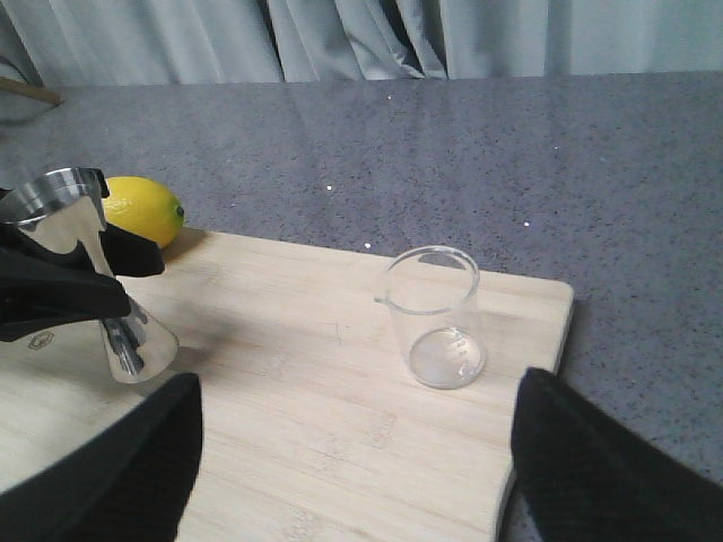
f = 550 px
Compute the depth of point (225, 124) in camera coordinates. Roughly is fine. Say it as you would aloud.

Six hundred seventy-seven millimetres.

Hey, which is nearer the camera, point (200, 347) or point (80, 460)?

Point (80, 460).

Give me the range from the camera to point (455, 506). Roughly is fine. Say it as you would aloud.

Two hundred forty-three millimetres.

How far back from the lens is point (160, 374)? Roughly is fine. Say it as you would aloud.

Three hundred forty-four millimetres.

